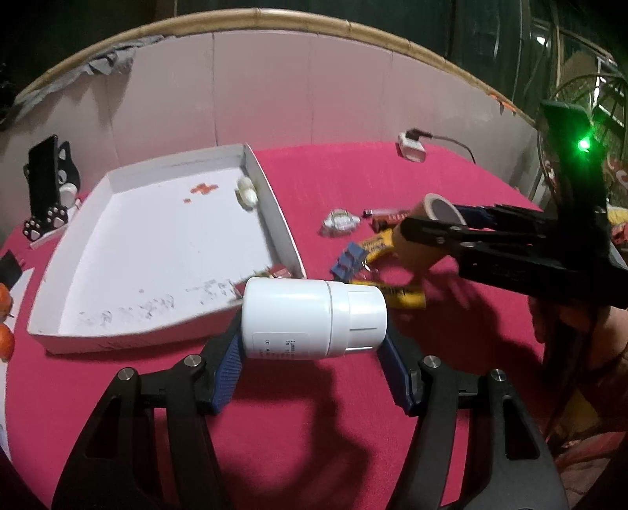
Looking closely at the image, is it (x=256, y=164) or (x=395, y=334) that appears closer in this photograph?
(x=395, y=334)

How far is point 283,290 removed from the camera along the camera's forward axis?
0.09 meters

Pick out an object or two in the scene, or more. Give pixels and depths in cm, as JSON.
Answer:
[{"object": "tape roll", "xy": [417, 254], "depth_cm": 17.2}, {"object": "white plastic bottle", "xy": [311, 318], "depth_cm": 8.9}, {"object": "white tray", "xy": [274, 204], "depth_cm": 22.3}]

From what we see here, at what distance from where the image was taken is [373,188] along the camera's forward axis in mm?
340

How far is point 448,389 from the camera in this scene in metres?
0.06

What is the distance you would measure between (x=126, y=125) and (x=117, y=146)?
42 millimetres

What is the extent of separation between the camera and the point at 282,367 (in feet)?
0.49

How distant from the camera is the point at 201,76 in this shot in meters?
0.29

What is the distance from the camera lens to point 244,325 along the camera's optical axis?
0.282 ft

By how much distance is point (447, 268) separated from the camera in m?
0.23

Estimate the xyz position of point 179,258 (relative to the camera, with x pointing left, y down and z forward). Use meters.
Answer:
(0.126, 0.001, 0.210)

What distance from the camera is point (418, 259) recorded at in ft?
0.57

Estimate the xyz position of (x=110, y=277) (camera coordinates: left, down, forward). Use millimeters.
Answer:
(199, 21, 180)

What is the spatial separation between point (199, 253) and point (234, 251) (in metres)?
0.04

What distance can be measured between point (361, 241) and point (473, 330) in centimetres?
14.4

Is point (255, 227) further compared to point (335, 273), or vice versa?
point (255, 227)

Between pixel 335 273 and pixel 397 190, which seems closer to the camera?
pixel 335 273

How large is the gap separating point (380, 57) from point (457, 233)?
19.79 inches
